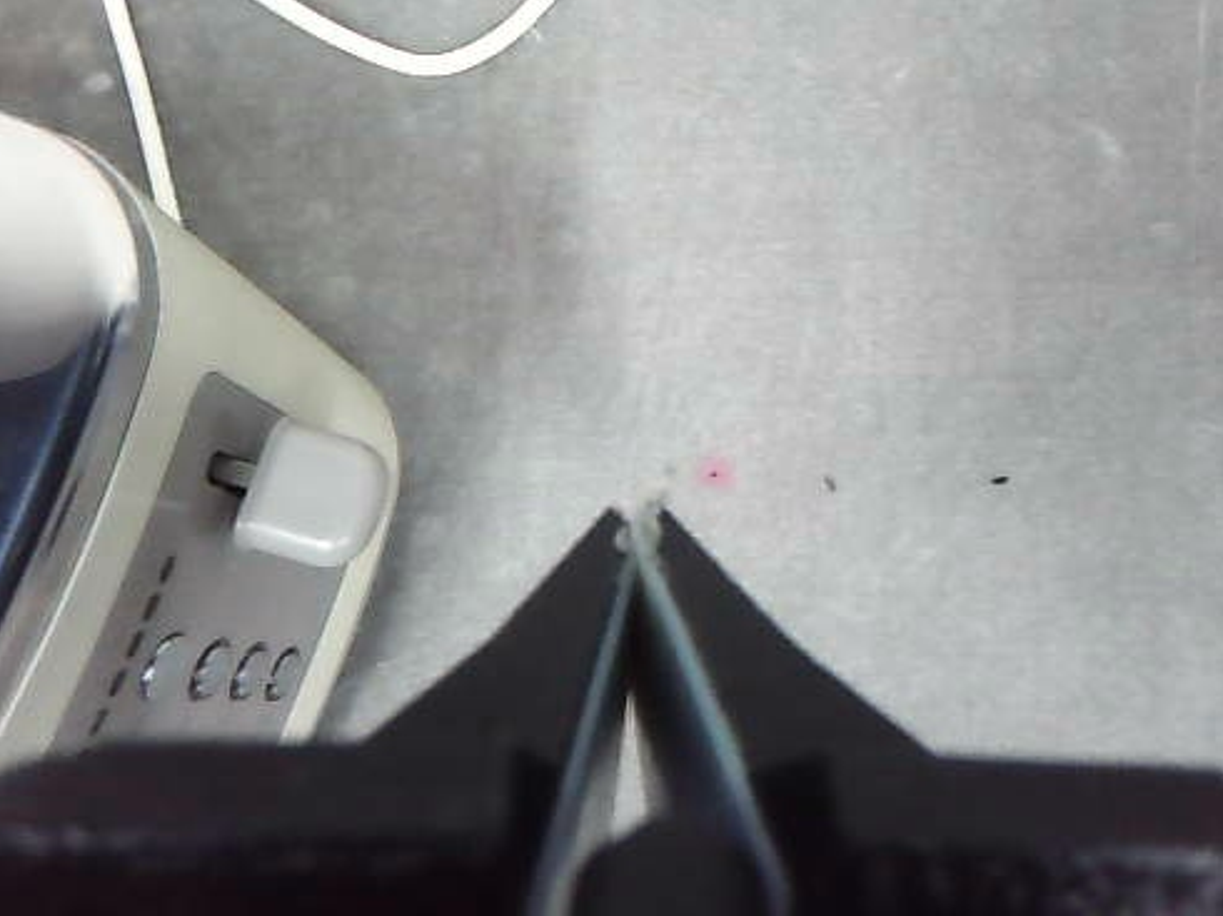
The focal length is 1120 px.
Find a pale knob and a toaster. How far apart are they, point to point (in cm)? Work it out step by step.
Pale knob: at (310, 487), depth ~ 22.5 cm
Toaster: at (38, 520), depth ~ 19.2 cm
Difference in the image plane ~ 3.6 cm
Depth difference = 22.5 - 19.2 = 3.3 cm
Distance = sqrt(difference in the image plane**2 + depth difference**2) = sqrt(3.6**2 + 3.3**2) = 4.9 cm
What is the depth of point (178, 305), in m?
0.214
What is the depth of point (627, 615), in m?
0.108
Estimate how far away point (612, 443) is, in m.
0.367
